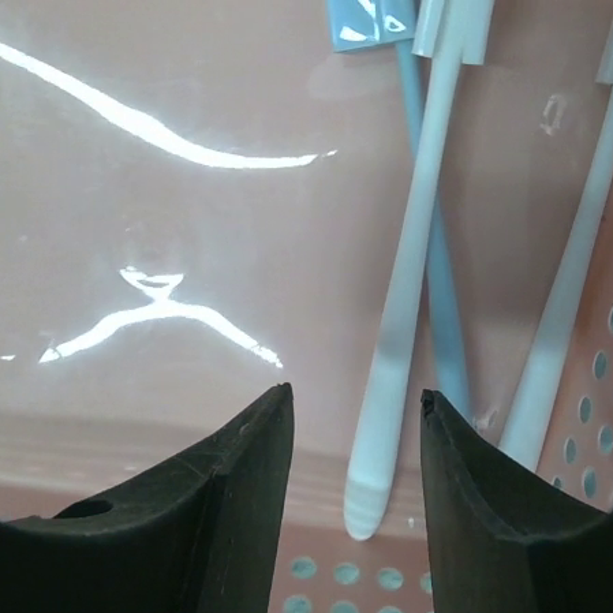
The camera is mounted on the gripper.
**Question:** How far do I shift left or right to line up with the toothbrush located at (452, 26) in centimetres?
**Answer:** 2.3 to the right

**Question:** Is the gripper going to be short of the toothbrush located at (452, 26) even after moving 3 cm in the direction it points? (yes/no)
**Answer:** yes

